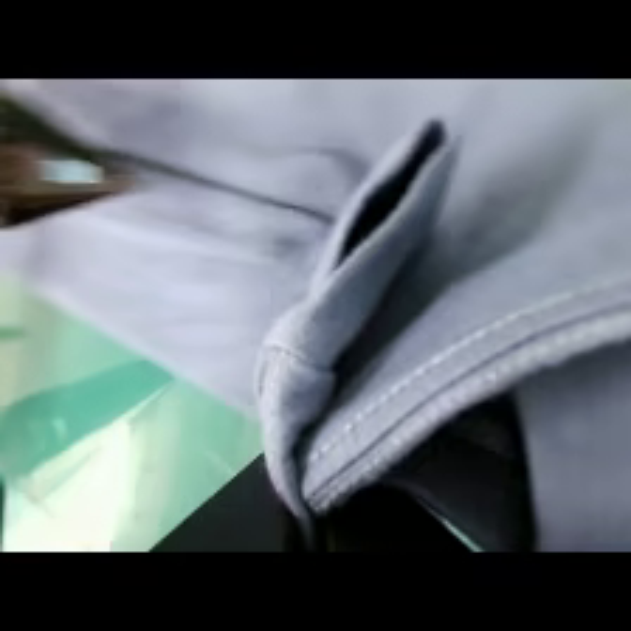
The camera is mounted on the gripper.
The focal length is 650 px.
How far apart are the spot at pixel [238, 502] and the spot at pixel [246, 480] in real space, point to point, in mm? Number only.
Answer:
12
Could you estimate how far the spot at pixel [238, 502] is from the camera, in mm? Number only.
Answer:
121
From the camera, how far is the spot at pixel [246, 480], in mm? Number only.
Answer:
132
